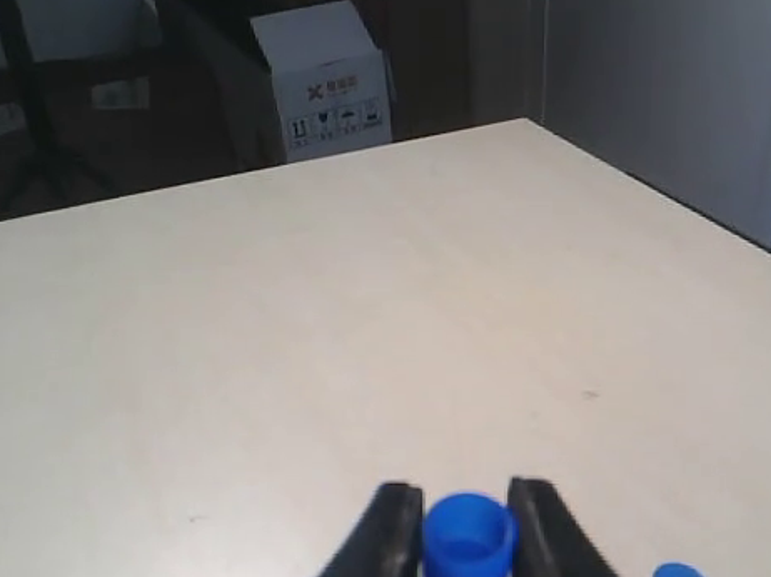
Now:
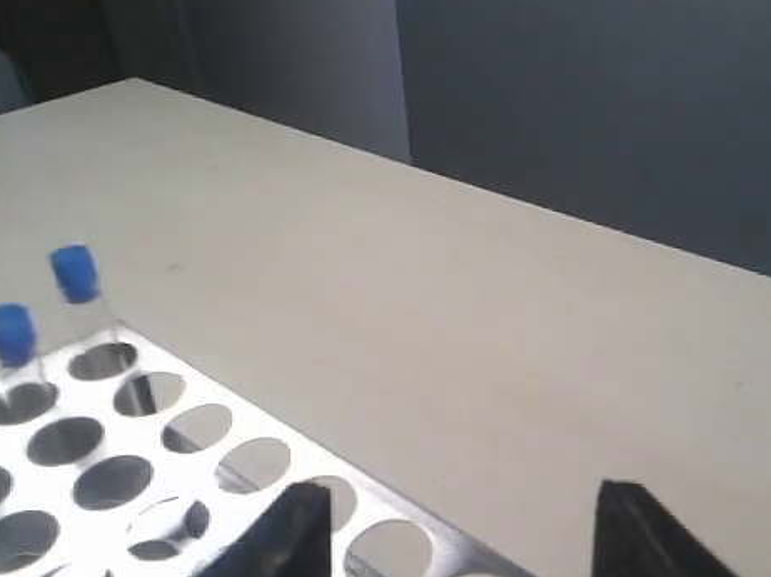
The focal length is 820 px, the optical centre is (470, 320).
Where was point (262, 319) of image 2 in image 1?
[706, 510]
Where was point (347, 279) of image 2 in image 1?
out of view
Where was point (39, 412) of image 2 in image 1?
out of view
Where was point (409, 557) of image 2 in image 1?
out of view
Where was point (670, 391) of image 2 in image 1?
out of view
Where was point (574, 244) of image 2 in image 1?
out of view
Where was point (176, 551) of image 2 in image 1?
out of view
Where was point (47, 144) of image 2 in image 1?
[446, 191]
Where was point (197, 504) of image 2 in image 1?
out of view
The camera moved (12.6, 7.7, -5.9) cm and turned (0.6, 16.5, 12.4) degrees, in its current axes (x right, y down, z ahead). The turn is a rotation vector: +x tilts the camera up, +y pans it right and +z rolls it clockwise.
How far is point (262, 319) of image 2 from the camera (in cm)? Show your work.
In image 1: (706, 510)
Lens distortion: small
Without the rotation = (706, 510) rotated by (-0.6, -16.5, -12.4) degrees = (500, 482)
Parallax in x = 500 − 262 = 238 px
Pixels from centre = 500 − 470 = 30 px
Depth = (focal length × move right − pixels from centre × move ahead) ÷ parallax = (820 × 12.6 − 30 × (-5.9)) ÷ 238 = (10332 − (-177)) ÷ 238 = 10509 ÷ 238 = 44.2 cm
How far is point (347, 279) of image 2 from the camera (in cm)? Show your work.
In image 1: out of view, so can't triangulate
Depth ≈ 47.9 cm
